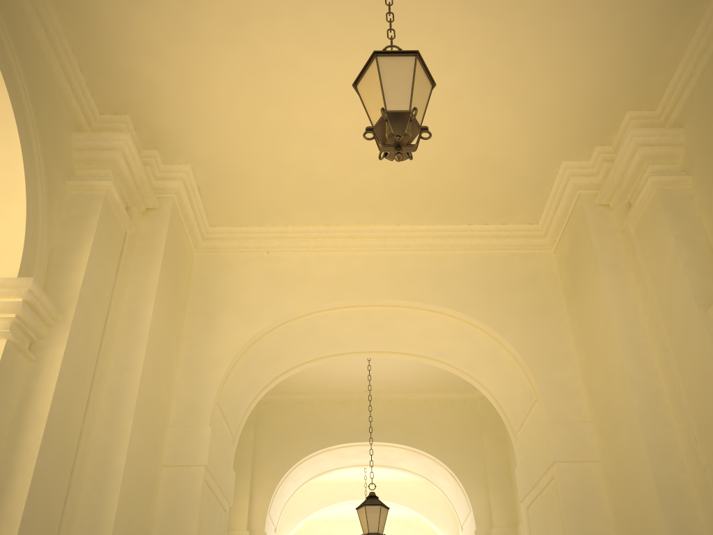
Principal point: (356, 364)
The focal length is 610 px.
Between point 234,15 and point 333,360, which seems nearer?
point 234,15

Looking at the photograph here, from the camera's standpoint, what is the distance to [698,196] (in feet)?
18.3

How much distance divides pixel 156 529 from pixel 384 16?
202 inches

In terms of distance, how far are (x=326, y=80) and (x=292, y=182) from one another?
4.48 feet

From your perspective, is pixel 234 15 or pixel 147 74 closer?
pixel 234 15

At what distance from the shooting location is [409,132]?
3.35 metres

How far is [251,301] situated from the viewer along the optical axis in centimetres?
723

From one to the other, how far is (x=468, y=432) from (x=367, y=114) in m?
8.42

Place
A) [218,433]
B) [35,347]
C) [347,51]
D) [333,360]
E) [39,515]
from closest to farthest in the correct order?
[39,515], [35,347], [347,51], [218,433], [333,360]

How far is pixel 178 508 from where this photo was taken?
6.02 metres

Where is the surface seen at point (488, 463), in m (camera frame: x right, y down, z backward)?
(2.35, 1.76, -10.87)

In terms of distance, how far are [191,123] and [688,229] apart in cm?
487

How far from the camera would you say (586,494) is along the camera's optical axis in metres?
6.09

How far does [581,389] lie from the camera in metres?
6.66

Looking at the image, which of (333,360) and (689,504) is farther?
(333,360)

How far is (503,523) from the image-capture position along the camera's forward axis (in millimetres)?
10351

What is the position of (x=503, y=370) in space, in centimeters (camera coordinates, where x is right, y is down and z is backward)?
(178, 7, -741)

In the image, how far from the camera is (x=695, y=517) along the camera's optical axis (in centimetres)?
497

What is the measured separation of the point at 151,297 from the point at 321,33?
9.56 feet

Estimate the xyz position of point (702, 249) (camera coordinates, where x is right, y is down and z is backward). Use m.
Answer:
(3.04, -1.01, -5.35)

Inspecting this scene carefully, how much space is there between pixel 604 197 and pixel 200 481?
203 inches

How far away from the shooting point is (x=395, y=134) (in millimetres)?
3519

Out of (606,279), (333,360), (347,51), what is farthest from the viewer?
(333,360)
